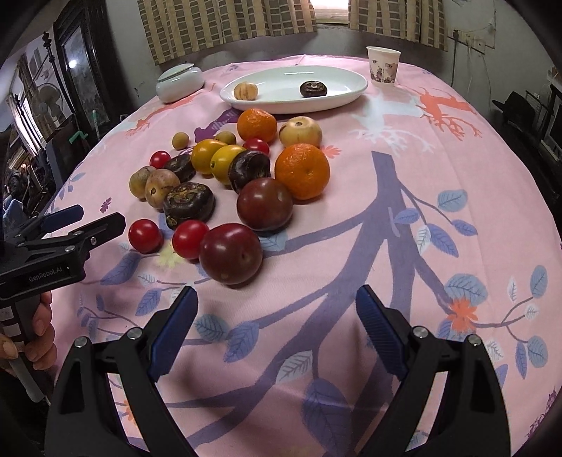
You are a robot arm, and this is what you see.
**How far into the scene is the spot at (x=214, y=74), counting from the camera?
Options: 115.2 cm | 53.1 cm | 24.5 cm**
53.1 cm

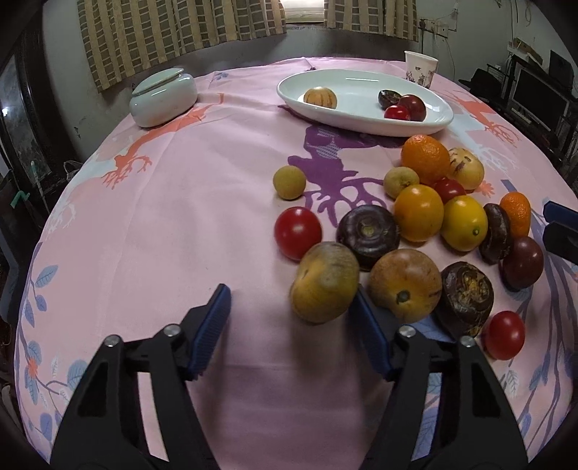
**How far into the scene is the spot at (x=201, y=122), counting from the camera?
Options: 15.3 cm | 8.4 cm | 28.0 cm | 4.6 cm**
28.0 cm

